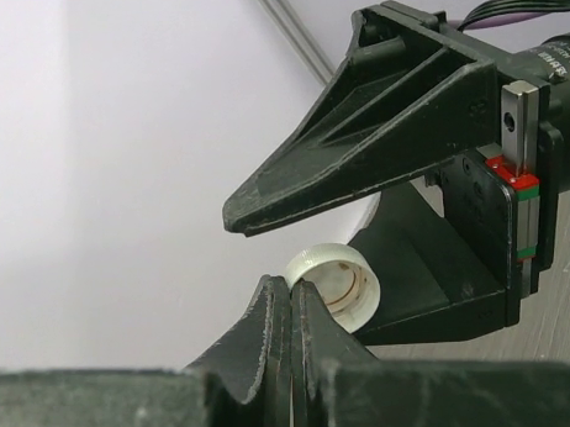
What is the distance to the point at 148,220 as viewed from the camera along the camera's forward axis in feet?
2.428

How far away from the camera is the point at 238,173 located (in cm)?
84.4

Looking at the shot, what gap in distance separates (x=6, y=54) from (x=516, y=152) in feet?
2.255

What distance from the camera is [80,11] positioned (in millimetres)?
706

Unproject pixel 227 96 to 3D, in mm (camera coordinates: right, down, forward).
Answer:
(-98, -200, 845)

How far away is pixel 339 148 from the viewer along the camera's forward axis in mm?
143

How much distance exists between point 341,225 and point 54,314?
0.544 metres

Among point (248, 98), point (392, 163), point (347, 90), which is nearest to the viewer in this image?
point (392, 163)

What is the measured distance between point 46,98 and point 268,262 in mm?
428

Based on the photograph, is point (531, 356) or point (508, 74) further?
point (531, 356)

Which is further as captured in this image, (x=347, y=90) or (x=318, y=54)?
(x=318, y=54)

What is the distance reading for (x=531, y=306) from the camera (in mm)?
596

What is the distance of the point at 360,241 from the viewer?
192mm

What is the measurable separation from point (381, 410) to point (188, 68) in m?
0.826

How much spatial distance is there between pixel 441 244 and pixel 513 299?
0.033 metres

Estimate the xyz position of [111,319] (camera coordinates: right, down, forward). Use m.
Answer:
(-0.247, 0.151, 0.692)

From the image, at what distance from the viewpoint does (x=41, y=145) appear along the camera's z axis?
660mm

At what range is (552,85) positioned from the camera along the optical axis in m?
0.162

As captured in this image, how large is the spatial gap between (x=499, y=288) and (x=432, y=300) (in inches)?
0.93

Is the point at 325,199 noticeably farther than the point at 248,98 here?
No

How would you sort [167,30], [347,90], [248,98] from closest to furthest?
[347,90] → [167,30] → [248,98]

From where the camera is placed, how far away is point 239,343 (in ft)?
0.307

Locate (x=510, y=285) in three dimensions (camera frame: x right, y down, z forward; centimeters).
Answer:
(7.6, 2.4, 15.9)
